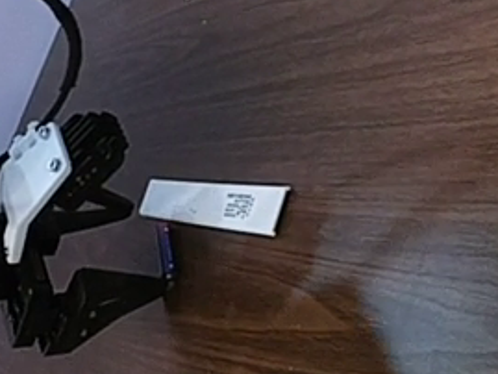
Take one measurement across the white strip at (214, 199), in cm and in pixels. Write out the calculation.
Real span ≈ 2.9 cm
Opposite edges: (212, 227), (216, 183)
Span in pixels = √((216 − 212)² + (227 − 183)²) = 44 px
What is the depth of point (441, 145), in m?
0.276
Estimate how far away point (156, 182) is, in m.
0.464
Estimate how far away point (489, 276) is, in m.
0.226
